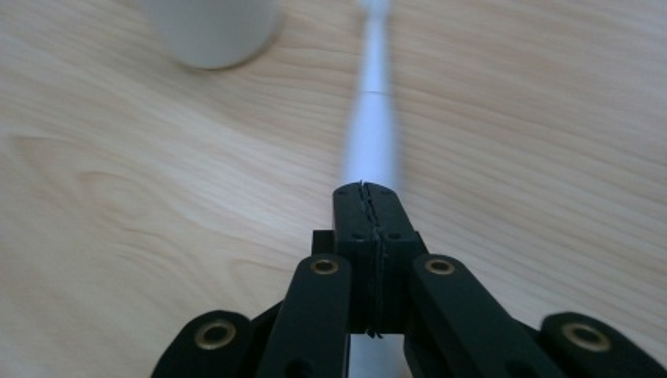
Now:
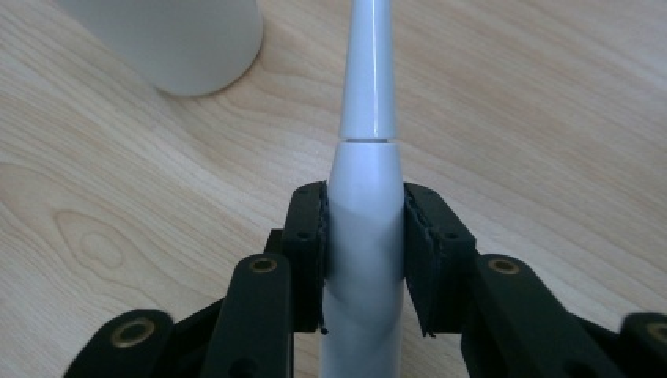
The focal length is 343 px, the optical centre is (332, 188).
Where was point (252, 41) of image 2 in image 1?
[270, 18]
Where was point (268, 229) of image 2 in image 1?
[288, 170]
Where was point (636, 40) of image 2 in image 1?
out of view
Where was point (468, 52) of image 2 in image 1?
[461, 19]
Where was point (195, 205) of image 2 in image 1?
[217, 157]
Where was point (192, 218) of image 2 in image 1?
[214, 168]
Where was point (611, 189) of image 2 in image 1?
[616, 110]
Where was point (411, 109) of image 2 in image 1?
[416, 64]
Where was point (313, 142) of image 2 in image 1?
[328, 96]
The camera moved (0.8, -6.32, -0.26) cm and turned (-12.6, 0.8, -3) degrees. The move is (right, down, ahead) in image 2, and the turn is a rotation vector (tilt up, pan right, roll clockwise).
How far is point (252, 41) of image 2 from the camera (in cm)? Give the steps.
Match in image 1: (270, 18)
Lens distortion: small
Corrected for the turn = (270, 18) rotated by (12.6, -0.8, 3) degrees = (268, -94)
Shift in y = -94 - 41 = -135 px
Pixels from centre = -94 - 188 = -282 px
Depth = (focal length * move down - pixels from centre * move ahead) / shift = (343 * (-6.32) - (-282) * (-0.26)) / (-135) = (-2167.76 - 73.32) / (-135) = -2241.08 / (-135) = 16.6 cm
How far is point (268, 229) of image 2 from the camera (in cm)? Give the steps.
Match in image 1: (288, 170)
Lens distortion: small
Corrected for the turn = (288, 170) rotated by (12.6, -0.8, 3) degrees = (284, 90)
Shift in y = 90 - 229 = -139 px
Pixels from centre = 90 - 188 = -98 px
Depth = (focal length * move down - pixels from centre * move ahead) / shift = (343 * (-6.32) - (-98) * (-0.26)) / (-139) = (-2167.76 - 25.48) / (-139) = -2193.24 / (-139) = 15.8 cm
